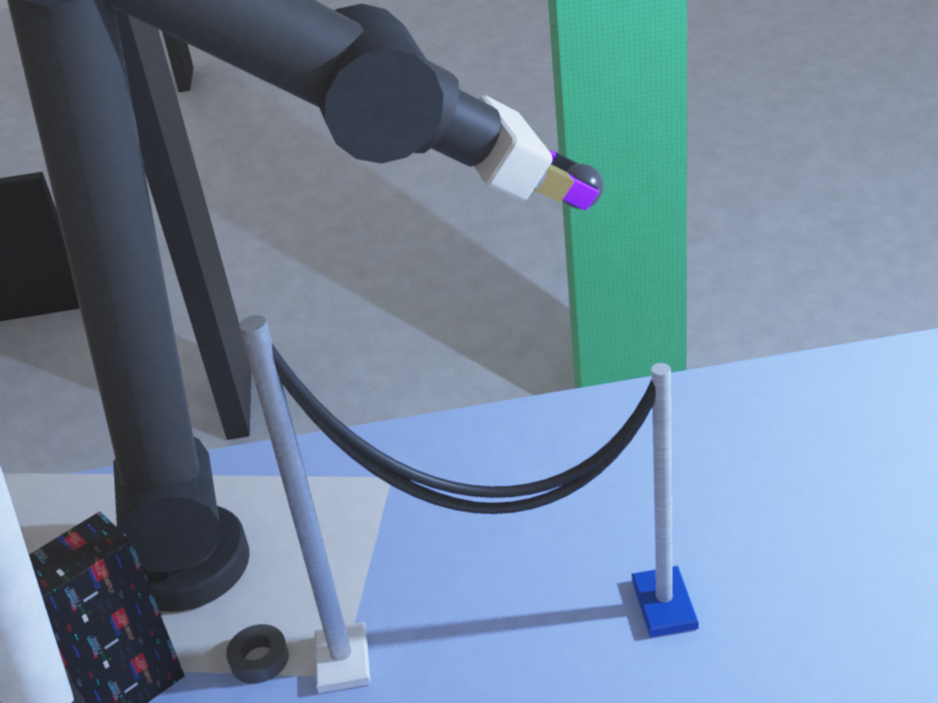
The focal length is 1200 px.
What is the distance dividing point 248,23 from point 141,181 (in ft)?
0.598

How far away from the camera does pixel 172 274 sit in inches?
135.58

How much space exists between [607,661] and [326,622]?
0.937ft

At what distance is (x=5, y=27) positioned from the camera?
519.4cm

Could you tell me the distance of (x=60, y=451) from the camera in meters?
2.863

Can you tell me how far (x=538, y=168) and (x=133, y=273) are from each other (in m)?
0.390

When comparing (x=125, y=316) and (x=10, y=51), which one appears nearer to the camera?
(x=125, y=316)

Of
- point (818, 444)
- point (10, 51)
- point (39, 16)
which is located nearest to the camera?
point (39, 16)

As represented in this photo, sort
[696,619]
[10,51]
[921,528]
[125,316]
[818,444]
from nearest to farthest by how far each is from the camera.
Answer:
[125,316] → [696,619] → [921,528] → [818,444] → [10,51]

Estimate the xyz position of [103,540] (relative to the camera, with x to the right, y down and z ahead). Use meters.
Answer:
(-0.345, 0.179, 1.138)

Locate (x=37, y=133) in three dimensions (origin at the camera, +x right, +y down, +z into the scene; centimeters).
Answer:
(-154.0, -77.6, 429.8)

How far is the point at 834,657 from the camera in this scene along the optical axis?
1.189 metres

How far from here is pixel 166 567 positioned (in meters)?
1.297

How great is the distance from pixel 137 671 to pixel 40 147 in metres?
3.381

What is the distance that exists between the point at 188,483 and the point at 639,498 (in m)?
0.508

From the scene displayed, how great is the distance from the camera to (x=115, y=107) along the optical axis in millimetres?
1025

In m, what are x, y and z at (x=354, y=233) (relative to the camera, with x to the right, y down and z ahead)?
(-0.334, -0.343, 3.514)

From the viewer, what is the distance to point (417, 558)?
135.5cm

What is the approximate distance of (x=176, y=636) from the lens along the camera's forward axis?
1.302 meters

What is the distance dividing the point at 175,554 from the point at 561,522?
429mm

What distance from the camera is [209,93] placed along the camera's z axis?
4.417 m

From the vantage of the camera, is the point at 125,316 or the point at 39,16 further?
the point at 125,316
